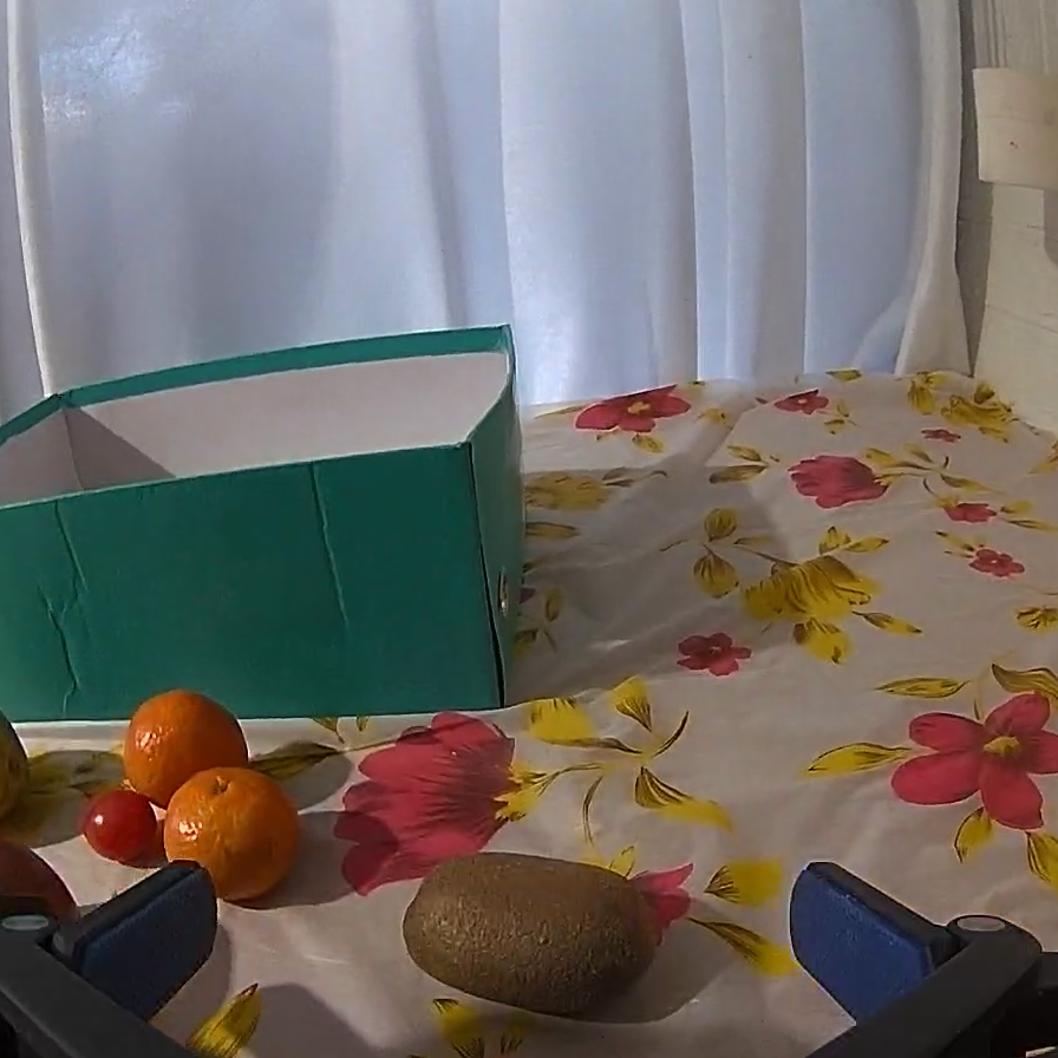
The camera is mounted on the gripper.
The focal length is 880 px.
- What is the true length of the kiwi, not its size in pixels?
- 64 millimeters
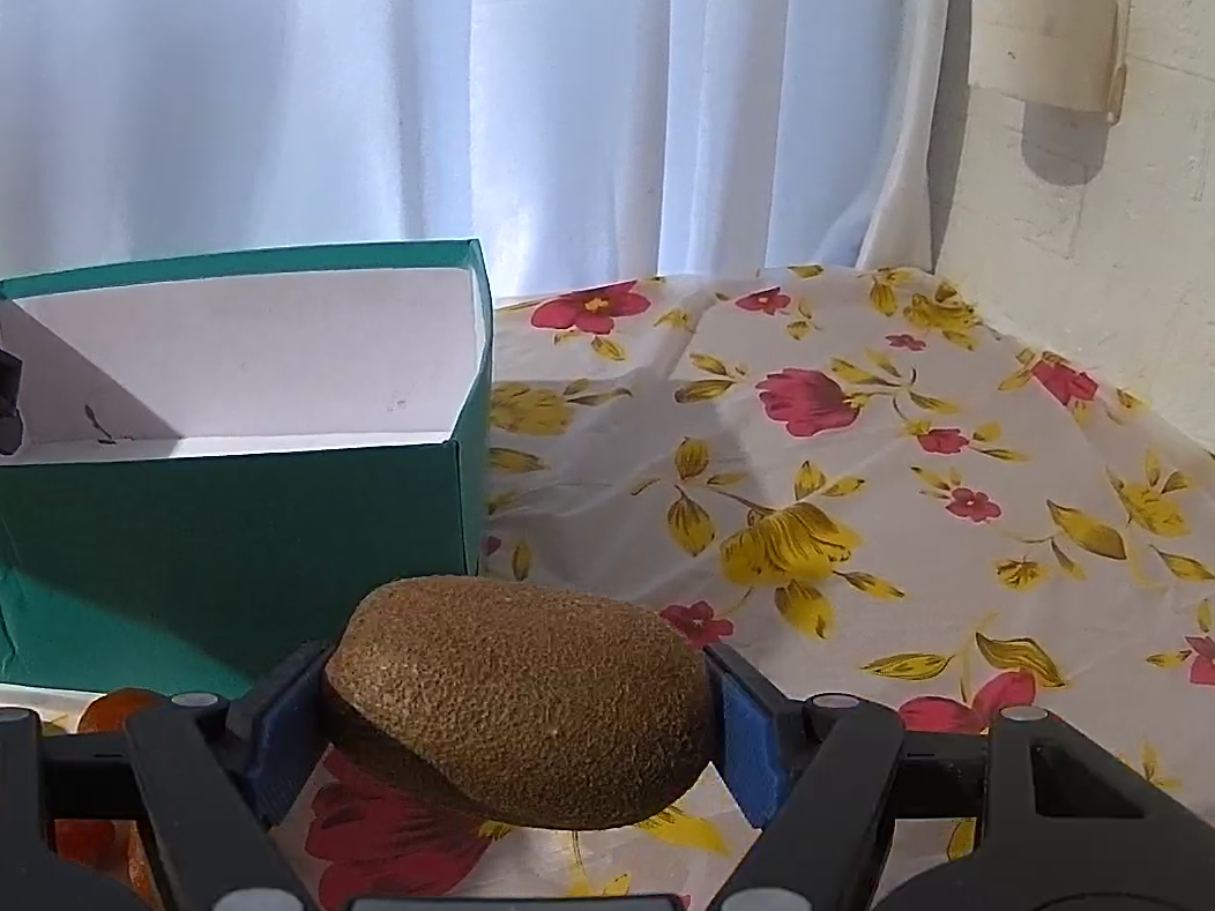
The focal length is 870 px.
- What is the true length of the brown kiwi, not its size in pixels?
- 56 millimeters
